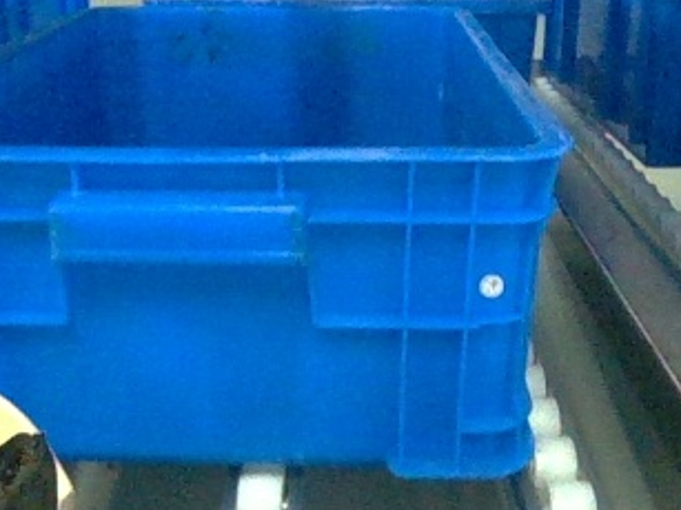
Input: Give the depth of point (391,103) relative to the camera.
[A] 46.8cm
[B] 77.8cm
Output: [B] 77.8cm
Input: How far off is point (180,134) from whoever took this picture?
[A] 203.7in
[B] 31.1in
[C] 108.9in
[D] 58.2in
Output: [B] 31.1in
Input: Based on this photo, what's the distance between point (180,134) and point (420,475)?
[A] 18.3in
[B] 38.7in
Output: [A] 18.3in
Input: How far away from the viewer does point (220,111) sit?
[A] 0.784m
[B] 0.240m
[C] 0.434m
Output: [A] 0.784m
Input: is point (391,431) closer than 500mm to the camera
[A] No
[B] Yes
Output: [B] Yes
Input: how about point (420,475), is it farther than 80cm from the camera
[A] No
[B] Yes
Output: [A] No
